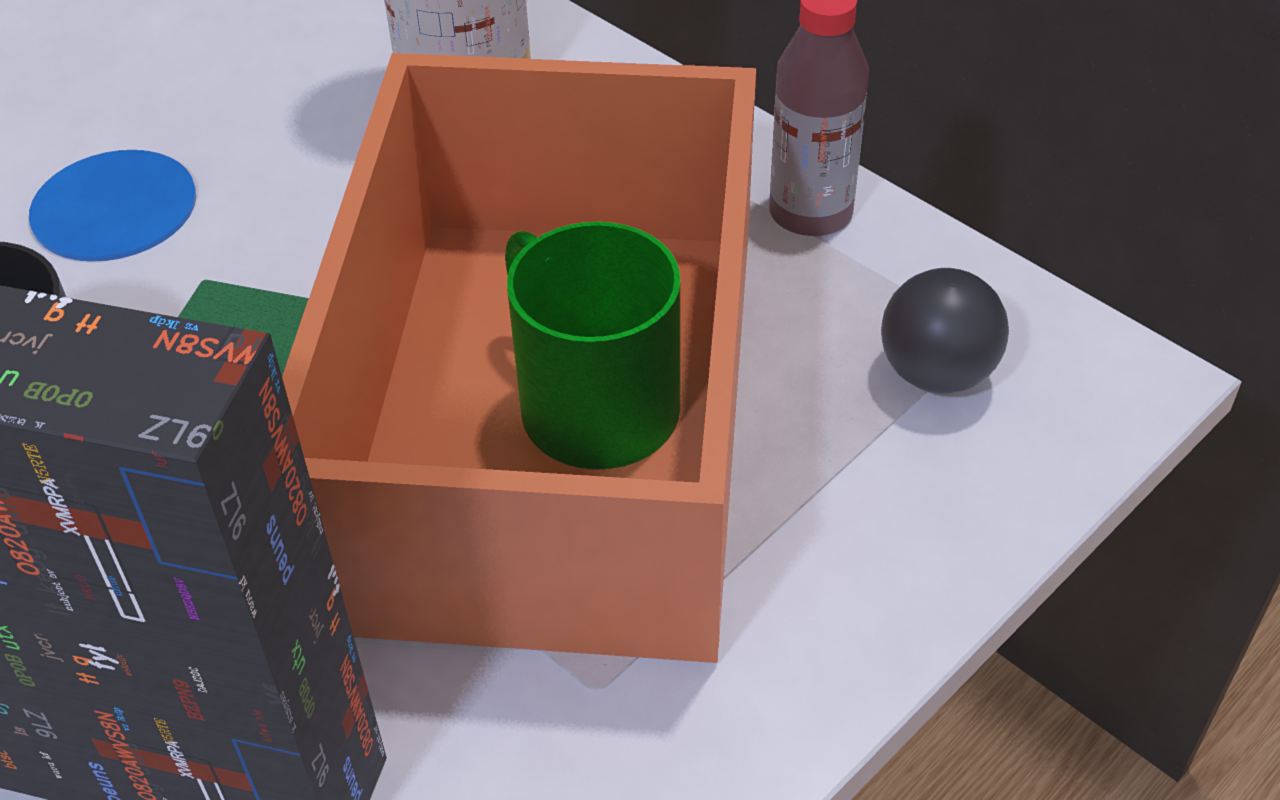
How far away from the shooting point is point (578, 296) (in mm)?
828

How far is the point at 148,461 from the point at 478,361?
396mm

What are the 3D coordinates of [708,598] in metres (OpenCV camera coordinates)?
(0.030, 0.088, 0.694)

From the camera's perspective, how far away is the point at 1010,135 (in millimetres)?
1244

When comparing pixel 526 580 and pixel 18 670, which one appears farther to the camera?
pixel 526 580

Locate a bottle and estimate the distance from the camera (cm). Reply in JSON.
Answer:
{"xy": [818, 121], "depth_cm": 86.7}

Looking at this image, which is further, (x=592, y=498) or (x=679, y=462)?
(x=679, y=462)

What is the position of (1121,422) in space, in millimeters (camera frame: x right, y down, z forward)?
(256, 12, 831)

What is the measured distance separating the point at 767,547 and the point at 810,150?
0.789 ft

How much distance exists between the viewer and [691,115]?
2.813ft

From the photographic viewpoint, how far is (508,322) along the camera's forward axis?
88.2 centimetres

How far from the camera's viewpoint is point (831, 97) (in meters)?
0.855

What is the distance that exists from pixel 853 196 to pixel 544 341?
26.5 cm

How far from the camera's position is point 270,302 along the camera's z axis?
866mm

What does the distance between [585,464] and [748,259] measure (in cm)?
18.5

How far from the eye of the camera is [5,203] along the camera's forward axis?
96.7cm

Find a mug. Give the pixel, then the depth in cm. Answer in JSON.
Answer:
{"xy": [602, 377], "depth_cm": 75.7}

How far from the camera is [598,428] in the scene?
0.785 m

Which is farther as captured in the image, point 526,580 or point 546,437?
point 546,437
